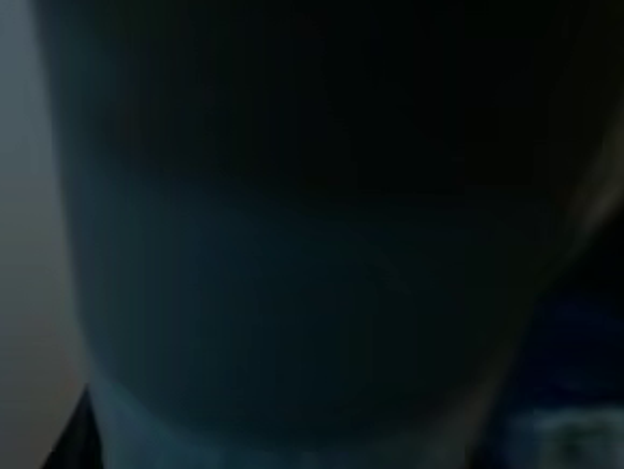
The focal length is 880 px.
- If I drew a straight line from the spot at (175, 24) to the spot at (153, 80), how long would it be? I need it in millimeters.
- 4 mm
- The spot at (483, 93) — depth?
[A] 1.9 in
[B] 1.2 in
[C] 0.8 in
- A
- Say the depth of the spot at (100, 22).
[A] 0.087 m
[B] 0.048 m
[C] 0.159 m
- B
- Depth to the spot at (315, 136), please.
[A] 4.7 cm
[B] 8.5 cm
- A
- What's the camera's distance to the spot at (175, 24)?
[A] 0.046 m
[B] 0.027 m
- A
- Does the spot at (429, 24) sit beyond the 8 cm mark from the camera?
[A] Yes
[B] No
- B
